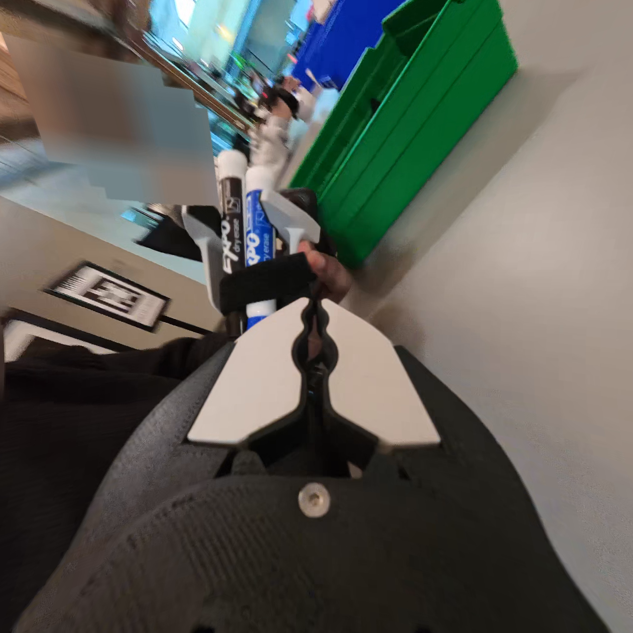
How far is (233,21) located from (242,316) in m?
6.962

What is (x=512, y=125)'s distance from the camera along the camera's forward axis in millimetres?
248

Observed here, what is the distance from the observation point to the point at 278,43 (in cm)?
478.0

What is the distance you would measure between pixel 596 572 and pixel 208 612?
0.173 meters

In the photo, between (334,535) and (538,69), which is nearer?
(334,535)

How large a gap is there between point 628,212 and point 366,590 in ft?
0.764

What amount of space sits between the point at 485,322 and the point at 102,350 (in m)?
0.914

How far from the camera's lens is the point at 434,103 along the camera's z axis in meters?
0.266

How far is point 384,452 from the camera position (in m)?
0.064

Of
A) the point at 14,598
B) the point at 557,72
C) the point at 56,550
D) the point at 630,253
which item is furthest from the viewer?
the point at 557,72

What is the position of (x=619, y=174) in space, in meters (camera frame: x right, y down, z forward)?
(0.190, -0.089, 0.166)

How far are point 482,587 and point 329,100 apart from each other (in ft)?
3.241

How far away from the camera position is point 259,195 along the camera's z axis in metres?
0.143

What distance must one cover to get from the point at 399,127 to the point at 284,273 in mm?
235

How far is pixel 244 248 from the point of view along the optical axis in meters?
0.160

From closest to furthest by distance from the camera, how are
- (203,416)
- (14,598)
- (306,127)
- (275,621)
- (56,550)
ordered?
(275,621)
(203,416)
(14,598)
(56,550)
(306,127)

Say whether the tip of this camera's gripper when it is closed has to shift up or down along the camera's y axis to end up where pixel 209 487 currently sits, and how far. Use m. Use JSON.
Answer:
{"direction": "down", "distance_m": 0.040}

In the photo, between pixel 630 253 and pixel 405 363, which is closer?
pixel 405 363

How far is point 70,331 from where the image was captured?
0.728m

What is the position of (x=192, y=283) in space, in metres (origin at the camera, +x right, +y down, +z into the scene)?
(-1.816, -0.486, 3.896)

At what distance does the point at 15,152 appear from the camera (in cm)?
323.3

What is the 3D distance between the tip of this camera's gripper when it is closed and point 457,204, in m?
0.215

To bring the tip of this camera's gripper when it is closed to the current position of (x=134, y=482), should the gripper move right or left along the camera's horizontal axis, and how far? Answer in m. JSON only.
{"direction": "left", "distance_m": 0.038}

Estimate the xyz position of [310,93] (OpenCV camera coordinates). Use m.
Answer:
(-0.028, -0.968, 1.151)

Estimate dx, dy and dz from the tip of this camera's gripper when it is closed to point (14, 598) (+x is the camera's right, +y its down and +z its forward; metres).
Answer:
(-0.208, 0.201, 0.037)

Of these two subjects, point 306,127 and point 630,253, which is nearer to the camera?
point 630,253

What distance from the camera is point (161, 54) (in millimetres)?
4454
